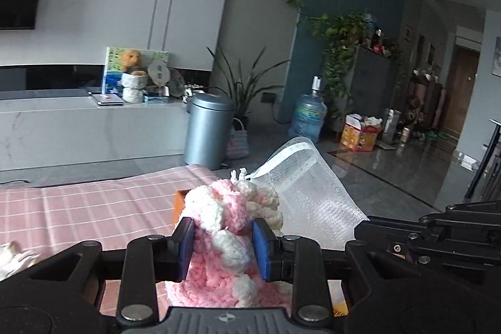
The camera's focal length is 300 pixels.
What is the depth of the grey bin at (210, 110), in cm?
161.4
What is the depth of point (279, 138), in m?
2.459
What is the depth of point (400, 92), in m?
3.996
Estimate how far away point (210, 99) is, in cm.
157.4
